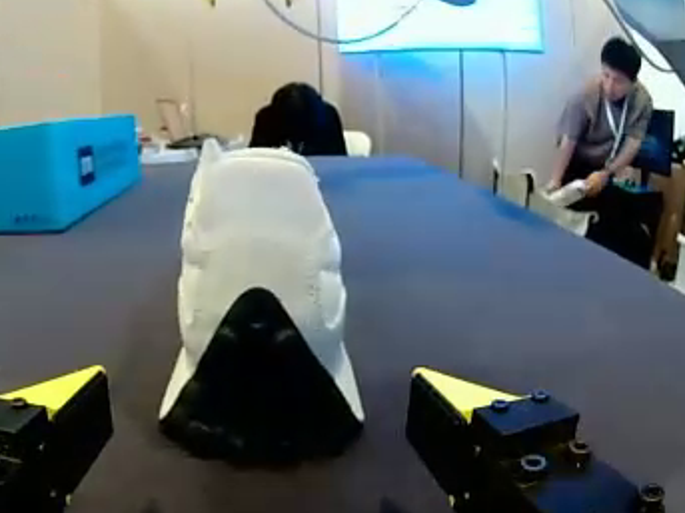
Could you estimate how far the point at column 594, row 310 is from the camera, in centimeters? 29.2cm
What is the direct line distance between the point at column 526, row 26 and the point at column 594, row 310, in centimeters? 177.8cm
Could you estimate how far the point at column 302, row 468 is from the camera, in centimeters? 16.1cm
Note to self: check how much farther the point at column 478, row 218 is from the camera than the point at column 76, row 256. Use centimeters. 17.1cm
